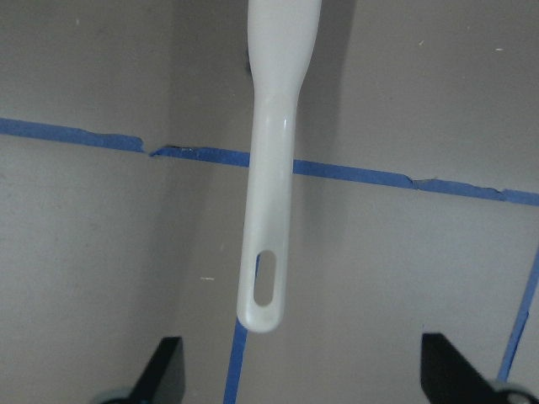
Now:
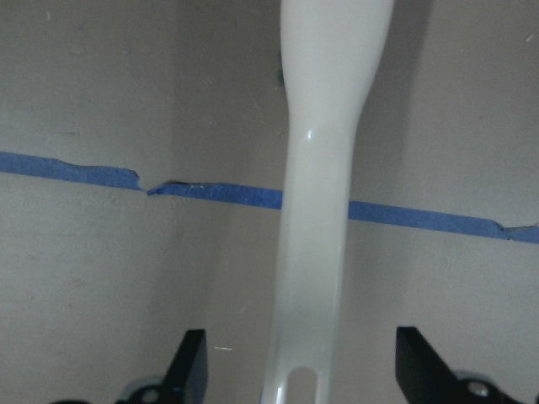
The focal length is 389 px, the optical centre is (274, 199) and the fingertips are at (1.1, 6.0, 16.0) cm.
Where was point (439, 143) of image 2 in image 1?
[362, 117]
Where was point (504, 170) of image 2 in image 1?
[410, 137]
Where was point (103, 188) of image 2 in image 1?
[115, 151]
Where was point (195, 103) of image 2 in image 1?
[186, 86]
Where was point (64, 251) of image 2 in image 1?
[84, 201]
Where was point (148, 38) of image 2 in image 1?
[151, 39]
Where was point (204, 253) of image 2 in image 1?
[192, 202]
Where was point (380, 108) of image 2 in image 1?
[319, 91]
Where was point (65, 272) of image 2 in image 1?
[84, 218]
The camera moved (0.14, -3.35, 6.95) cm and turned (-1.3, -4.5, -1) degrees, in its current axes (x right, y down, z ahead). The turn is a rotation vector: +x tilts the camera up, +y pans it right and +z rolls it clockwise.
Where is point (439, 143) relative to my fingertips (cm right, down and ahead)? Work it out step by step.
Same point in image 1: (362, 117)
Lens distortion: small
Without the rotation = (362, 117) rotated by (1.3, 4.5, 1) degrees = (397, 108)
Shift in x = 397 - 439 = -42 px
Pixels from centre = 397 - 274 = 123 px
Depth = (focal length * move right - pixels from centre * move ahead) / shift = (389 * 0.14 - 123 * 6.95) / (-42) = (54.46 - 854.85) / (-42) = -800.39 / (-42) = 19.1 cm
Right of the camera = (x - centre x) * depth / focal length = (439 - 274) * 19.1 / 389 = 8.1 cm
Down from the camera = (y - centre y) * depth / focal length = (143 - 199) * 19.1 / 389 = -2.7 cm
From the fingertips = (right, down, depth) - fingertips = (8.1, -2.7, 19.1) - (1.1, 6.0, 16.0) = (7.0, -8.7, 3.1) cm
Between the fingers? no
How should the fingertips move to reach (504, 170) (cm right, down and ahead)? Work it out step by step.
Same point in image 1: (410, 137)
Lens distortion: small
Without the rotation = (410, 137) rotated by (1.3, 4.5, 1) degrees = (447, 129)
Shift in x = 447 - 504 = -57 px
Pixels from centre = 447 - 274 = 173 px
Depth = (focal length * move right - pixels from centre * move ahead) / shift = (389 * 0.14 - 173 * 6.95) / (-57) = (54.46 - 1202.35) / (-57) = -1147.89 / (-57) = 20.1 cm
Right of the camera = (x - centre x) * depth / focal length = (504 - 274) * 20.1 / 389 = 11.9 cm
Down from the camera = (y - centre y) * depth / focal length = (170 - 199) * 20.1 / 389 = -1.5 cm
From the fingertips = (right, down, depth) - fingertips = (11.9, -1.5, 20.1) - (1.1, 6.0, 16.0) = (10.8, -7.5, 4.1) cm
Between the fingers? no
